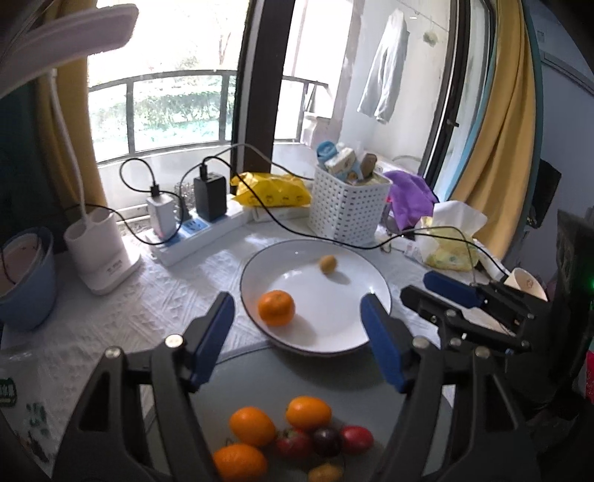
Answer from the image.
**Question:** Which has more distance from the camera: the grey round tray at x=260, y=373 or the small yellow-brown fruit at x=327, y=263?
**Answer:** the small yellow-brown fruit

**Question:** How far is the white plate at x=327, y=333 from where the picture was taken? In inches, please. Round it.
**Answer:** 9 in

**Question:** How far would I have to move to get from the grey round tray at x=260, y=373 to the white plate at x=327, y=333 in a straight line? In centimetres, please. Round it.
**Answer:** 8 cm

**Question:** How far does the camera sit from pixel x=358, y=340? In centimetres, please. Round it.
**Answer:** 21 cm

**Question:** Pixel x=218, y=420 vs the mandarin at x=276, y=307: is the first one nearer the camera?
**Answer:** yes

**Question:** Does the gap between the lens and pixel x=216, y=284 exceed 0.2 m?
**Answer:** yes

